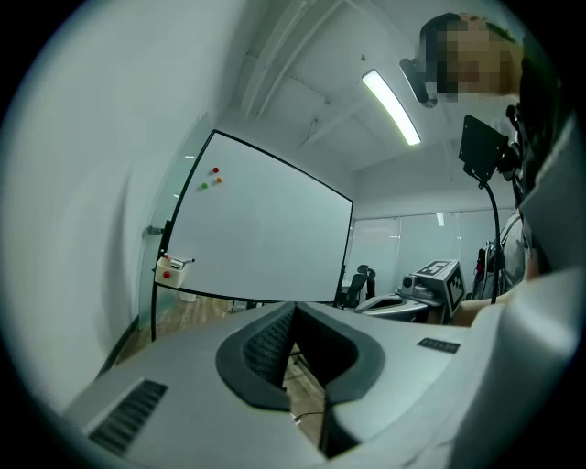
Operator: What depth does the camera see the whiteboard at (266, 229) at? No need to be exact. Reply in plain English.
Robot: Roughly 79 centimeters.
Operator: What depth does the camera see pixel (352, 252) at? No need to be exact. Reply in plain English.
Robot: Roughly 331 centimeters.
Operator: What depth does the camera see the small white holder box at (169, 272) at? No need to be exact. Reply in plain English.
Robot: Roughly 46 centimeters.
Operator: What depth does the camera see pixel (287, 256) at? No need to be exact. Reply in plain English.
Robot: Roughly 85 centimeters.
Operator: What depth does the camera see pixel (267, 160) at? No need to be exact. Reply in plain English.
Robot: Roughly 80 centimeters.
